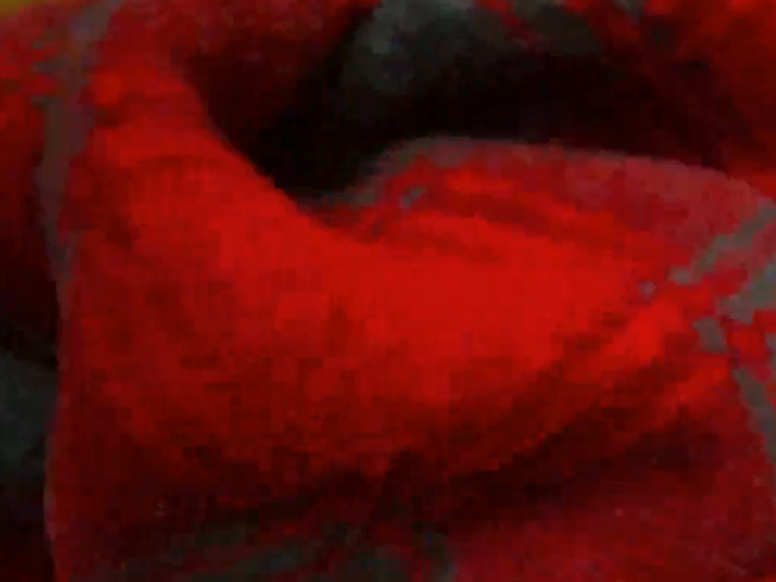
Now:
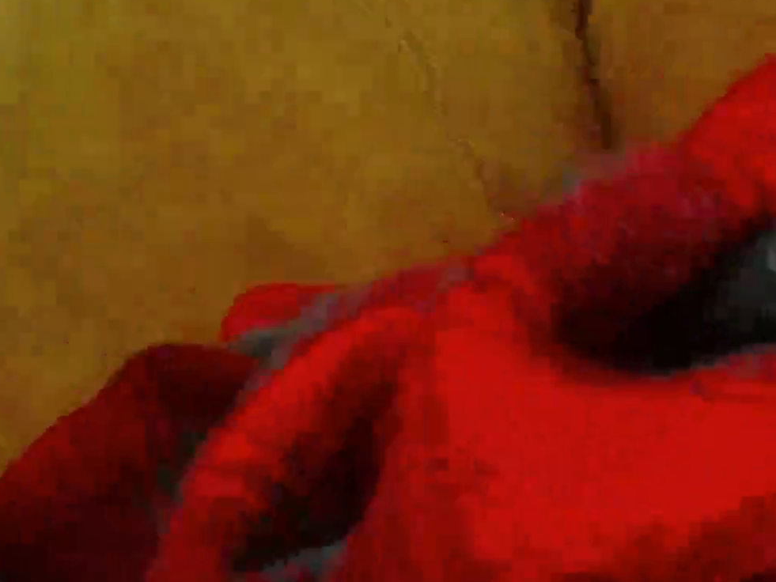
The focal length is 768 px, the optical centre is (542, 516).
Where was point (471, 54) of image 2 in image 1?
out of view
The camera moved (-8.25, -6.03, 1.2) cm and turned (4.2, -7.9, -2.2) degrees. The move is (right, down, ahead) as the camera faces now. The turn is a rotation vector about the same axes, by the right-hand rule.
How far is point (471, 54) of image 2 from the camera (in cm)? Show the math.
Match in image 1: out of view, so can't triangulate
Depth ≈ 40.2 cm
